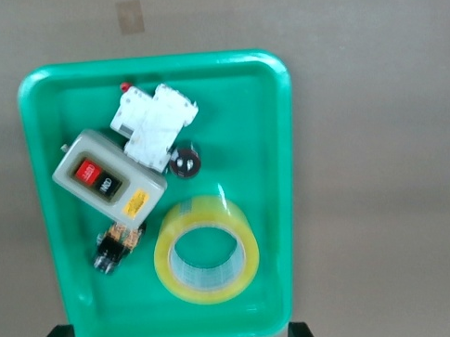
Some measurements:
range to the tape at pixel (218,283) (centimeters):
40
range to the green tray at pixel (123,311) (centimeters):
45
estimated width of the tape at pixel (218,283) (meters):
0.11
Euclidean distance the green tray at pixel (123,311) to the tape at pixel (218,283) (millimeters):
134
